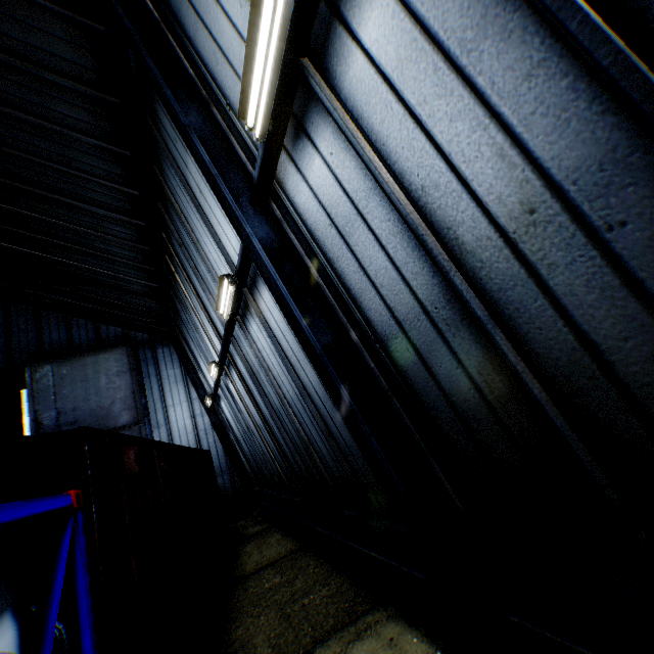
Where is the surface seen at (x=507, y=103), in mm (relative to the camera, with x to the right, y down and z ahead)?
(1070, -1325, 1940)

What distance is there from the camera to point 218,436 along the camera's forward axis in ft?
59.8

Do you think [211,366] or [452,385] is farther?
[211,366]

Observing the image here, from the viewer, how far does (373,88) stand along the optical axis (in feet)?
8.59

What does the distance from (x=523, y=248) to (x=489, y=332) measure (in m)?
0.66

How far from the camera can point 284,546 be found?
981cm

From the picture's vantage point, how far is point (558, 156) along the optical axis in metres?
1.84

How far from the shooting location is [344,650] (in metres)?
4.46

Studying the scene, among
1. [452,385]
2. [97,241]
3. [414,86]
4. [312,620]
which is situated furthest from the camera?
[97,241]

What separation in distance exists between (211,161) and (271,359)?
163 inches

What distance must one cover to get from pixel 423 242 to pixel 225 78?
3754 millimetres

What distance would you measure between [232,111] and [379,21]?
112 inches

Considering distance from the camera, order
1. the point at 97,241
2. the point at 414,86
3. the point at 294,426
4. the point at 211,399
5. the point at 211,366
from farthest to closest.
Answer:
1. the point at 211,399
2. the point at 97,241
3. the point at 211,366
4. the point at 294,426
5. the point at 414,86

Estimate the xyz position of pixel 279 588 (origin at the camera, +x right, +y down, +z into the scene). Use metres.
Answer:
(-1.03, 5.66, 7.09)

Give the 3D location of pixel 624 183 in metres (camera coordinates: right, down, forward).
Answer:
(1.52, -0.73, 1.67)

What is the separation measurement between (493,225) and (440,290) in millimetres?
715

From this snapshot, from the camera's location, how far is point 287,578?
7.41 meters

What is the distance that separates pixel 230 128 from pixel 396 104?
319 centimetres

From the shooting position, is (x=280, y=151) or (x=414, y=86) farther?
(x=280, y=151)

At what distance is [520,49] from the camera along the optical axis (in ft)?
5.89

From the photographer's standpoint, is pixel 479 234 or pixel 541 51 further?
pixel 479 234

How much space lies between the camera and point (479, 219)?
234cm

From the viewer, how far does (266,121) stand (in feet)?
10.6
